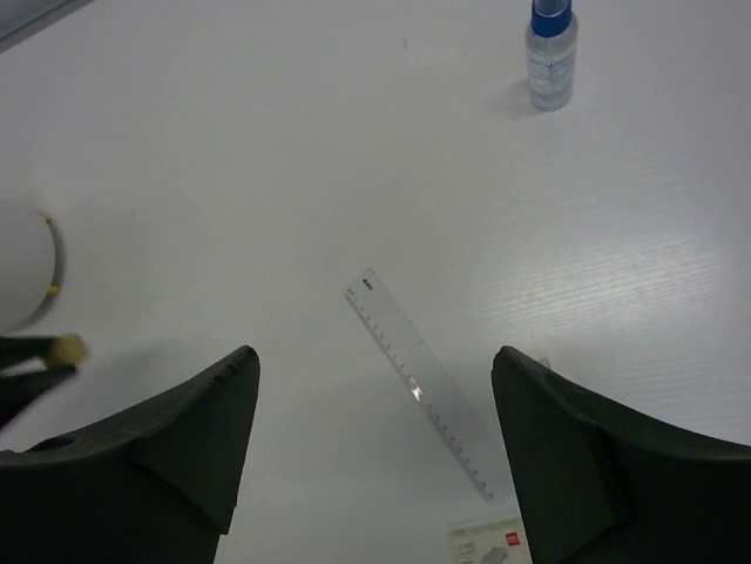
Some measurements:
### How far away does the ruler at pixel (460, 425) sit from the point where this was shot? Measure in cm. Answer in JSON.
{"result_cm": 35.7}

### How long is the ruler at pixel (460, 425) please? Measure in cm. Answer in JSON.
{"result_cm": 19.8}

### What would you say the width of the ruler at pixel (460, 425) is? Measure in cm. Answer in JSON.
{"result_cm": 3.3}

